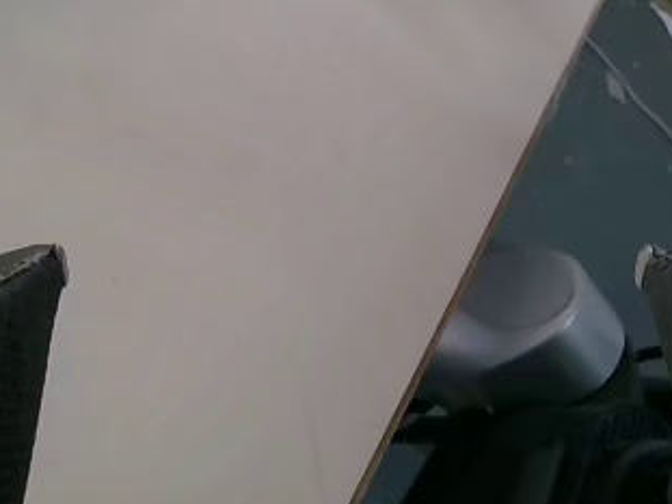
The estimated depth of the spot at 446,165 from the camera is 25.4 centimetres.
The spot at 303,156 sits 22.4 centimetres from the camera.
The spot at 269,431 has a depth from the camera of 18.2 centimetres.
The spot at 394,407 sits 20.3 centimetres from the camera.
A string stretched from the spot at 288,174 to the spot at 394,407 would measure 6.4 centimetres.
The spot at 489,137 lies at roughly 27.1 centimetres from the camera.
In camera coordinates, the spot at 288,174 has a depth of 21.8 centimetres.
